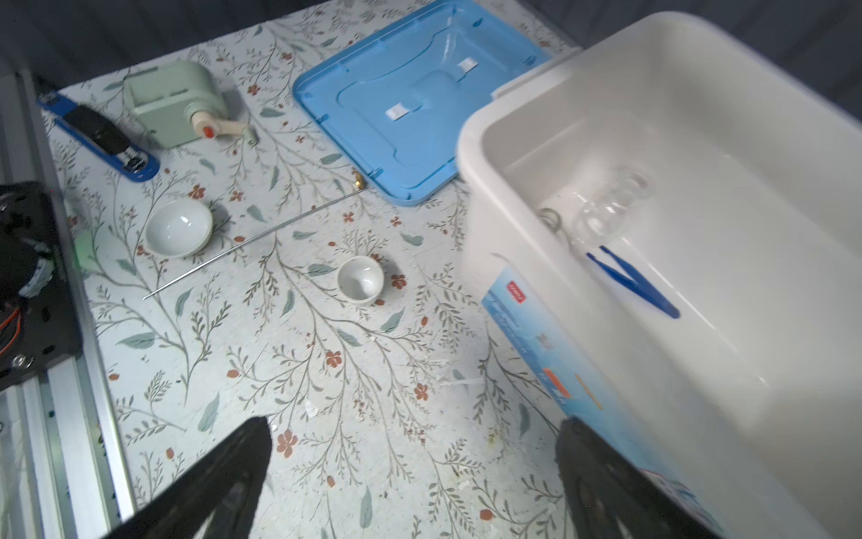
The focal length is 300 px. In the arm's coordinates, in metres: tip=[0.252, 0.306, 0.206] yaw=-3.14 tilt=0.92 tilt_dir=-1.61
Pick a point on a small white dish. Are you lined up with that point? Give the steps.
Small white dish: pixel (178, 231)
Going straight down, the gripper lands at: (399, 423)
Offset right in the picture: about -0.236 m
Offset up in the picture: about 0.171 m
Picture right, in the arm's axes = (cos(yaw), sin(yaw)) = (cos(-3.14), sin(-3.14)) = (-1.000, -0.002)
Picture up, in the arm's axes = (-sin(yaw), cos(yaw)) = (0.002, -1.000)
Move = offset right * picture right + offset up * picture up = -0.236 * (-1.000, -0.002) + 0.171 * (0.002, -1.000) = (0.236, -0.171) m
Target = tip + move = (0.252, 0.306) + (0.236, -0.171) = (0.488, 0.135) m
Length of the move = sqrt(0.236^2 + (-0.171)^2) = 0.291 m
Lined up (within 0.02 m)? 0.291 >= 0.02, so no
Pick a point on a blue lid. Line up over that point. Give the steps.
Blue lid: pixel (393, 96)
Going straight down, the gripper lands at: (399, 423)
Offset right in the picture: about -0.015 m
Offset up in the picture: about 0.376 m
Picture right, in the arm's axes = (cos(yaw), sin(yaw)) = (cos(-3.14), sin(-3.14)) = (-1.000, -0.002)
Picture up, in the arm's axes = (-sin(yaw), cos(yaw)) = (0.002, -1.000)
Move = offset right * picture right + offset up * picture up = -0.015 * (-1.000, -0.002) + 0.376 * (0.002, -1.000) = (0.016, -0.376) m
Target = tip + move = (0.252, 0.306) + (0.016, -0.376) = (0.268, -0.070) m
Length of the move = sqrt(0.016^2 + (-0.376)^2) = 0.376 m
Already lined up (within 0.02 m)? 0.376 >= 0.02, so no
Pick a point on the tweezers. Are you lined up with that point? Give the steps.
Tweezers: pixel (639, 285)
Going straight down, the gripper lands at: (399, 423)
Offset right in the picture: about 0.253 m
Offset up in the picture: about 0.122 m
Picture right, in the arm's axes = (cos(yaw), sin(yaw)) = (cos(-3.14), sin(-3.14)) = (-1.000, -0.002)
Picture up, in the arm's axes = (-sin(yaw), cos(yaw)) = (0.002, -1.000)
Move = offset right * picture right + offset up * picture up = 0.253 * (-1.000, -0.002) + 0.122 * (0.002, -1.000) = (-0.253, -0.123) m
Target = tip + move = (0.252, 0.306) + (-0.253, -0.123) = (-0.001, 0.183) m
Length of the move = sqrt((-0.253)^2 + (-0.123)^2) = 0.281 m
Lined up (within 0.02 m)? 0.281 >= 0.02, so no
